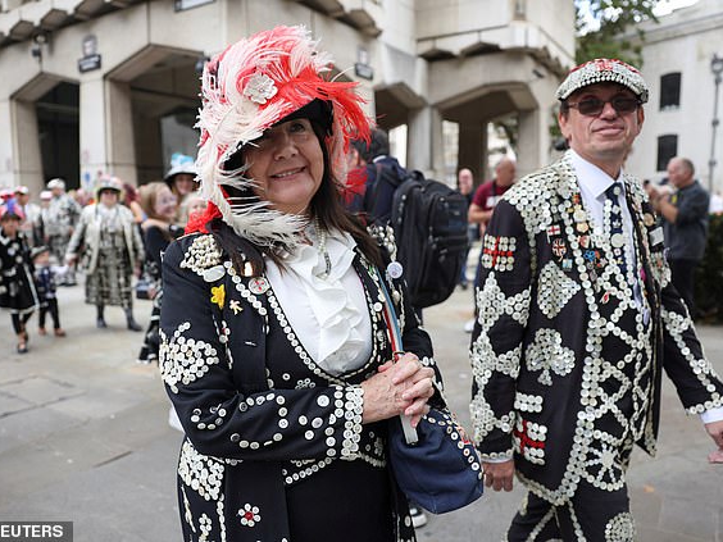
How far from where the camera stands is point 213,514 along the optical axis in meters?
1.45

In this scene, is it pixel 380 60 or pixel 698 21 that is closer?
pixel 380 60

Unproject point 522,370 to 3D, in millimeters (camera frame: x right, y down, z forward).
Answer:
(548, 340, 2054)

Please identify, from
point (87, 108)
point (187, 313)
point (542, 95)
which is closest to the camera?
point (187, 313)

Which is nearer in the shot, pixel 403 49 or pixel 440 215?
pixel 440 215

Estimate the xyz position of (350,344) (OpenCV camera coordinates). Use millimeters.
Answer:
(-26, 174, 1449)

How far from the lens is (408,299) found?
1.74 meters

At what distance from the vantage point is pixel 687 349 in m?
2.16

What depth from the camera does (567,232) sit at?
2.00 m

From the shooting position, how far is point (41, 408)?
4.81 m

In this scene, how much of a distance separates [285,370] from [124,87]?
12652 millimetres

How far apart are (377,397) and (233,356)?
1.13ft

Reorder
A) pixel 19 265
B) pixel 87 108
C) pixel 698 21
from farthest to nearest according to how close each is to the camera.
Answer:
1. pixel 698 21
2. pixel 87 108
3. pixel 19 265

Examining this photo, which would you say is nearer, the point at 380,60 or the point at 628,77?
the point at 628,77

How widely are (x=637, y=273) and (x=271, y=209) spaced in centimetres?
129

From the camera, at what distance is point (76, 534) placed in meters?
2.99

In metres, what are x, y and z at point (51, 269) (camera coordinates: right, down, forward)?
(-3.82, -0.02, 7.57)

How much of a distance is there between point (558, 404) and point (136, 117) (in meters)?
17.1

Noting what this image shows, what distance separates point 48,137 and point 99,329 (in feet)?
39.3

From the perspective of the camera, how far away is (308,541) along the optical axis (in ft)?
4.78

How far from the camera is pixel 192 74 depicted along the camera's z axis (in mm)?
16081

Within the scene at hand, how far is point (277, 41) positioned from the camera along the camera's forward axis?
1445 mm

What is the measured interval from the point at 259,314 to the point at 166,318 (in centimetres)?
22
